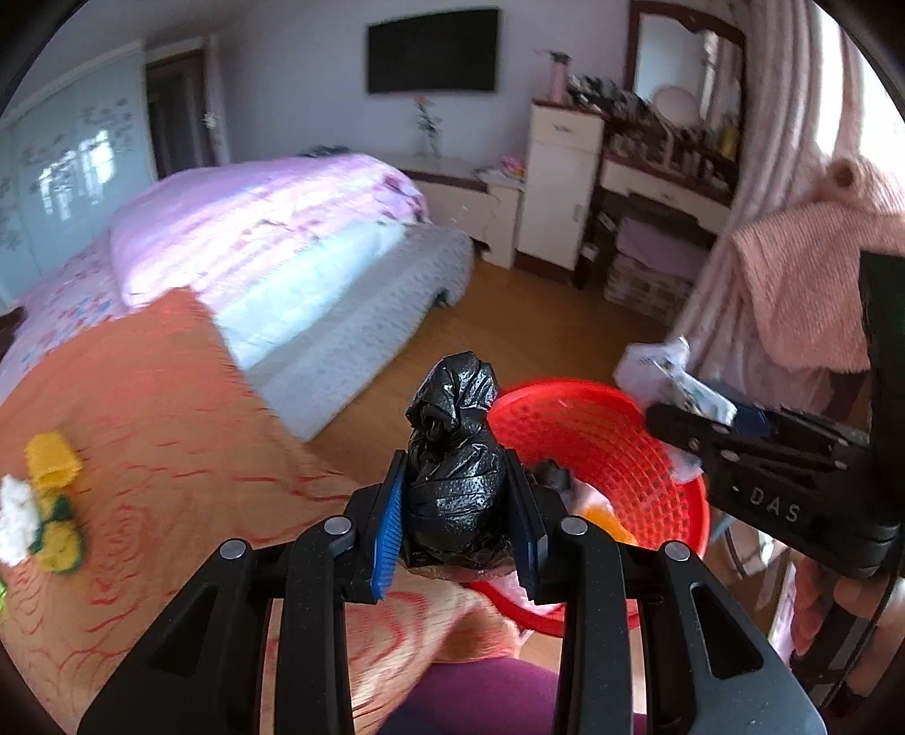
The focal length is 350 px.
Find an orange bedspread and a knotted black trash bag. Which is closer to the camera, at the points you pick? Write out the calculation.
Orange bedspread: at (190, 465), depth ≈ 15.9 cm
Knotted black trash bag: at (453, 498), depth ≈ 9.3 cm
Comparison: 9.3 < 15.9
Answer: knotted black trash bag
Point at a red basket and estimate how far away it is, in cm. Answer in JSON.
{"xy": [582, 424], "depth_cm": 30.1}
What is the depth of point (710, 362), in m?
0.680
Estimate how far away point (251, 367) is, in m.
0.693
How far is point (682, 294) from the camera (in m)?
1.200
